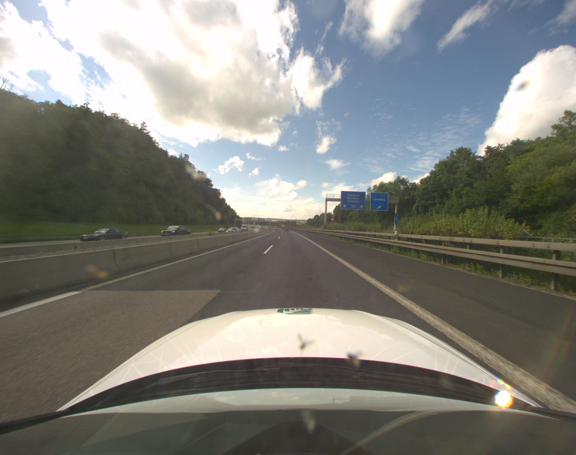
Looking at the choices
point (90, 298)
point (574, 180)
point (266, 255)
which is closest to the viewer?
point (90, 298)

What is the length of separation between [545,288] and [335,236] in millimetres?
26042

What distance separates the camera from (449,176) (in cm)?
3574

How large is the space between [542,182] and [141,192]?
82.6 m

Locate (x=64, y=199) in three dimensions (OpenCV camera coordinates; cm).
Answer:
(-4324, -497, 4087)

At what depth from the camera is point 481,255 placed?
732 centimetres

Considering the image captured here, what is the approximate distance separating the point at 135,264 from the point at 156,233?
4509 centimetres

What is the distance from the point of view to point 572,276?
17.8 feet

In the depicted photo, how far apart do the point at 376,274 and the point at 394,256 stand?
4.85 m

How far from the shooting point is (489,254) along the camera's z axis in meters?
6.96

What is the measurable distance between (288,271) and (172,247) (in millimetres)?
7416

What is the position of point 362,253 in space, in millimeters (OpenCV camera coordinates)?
(4043, 1549, 12360)

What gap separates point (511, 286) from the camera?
5.37 metres

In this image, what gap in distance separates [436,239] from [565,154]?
25.9 m

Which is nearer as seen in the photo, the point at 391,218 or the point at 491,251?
the point at 491,251

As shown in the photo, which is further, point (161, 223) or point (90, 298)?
point (161, 223)

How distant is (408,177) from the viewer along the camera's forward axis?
55.9m

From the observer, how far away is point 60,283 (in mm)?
5704

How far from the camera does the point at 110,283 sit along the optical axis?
6046 mm

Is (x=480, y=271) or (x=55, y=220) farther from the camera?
(x=55, y=220)

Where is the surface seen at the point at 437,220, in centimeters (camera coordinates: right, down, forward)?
(681, -28, 1010)

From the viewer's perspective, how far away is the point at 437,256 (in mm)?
10535

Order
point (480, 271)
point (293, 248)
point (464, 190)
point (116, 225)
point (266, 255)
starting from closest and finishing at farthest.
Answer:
point (480, 271) < point (266, 255) < point (293, 248) < point (464, 190) < point (116, 225)
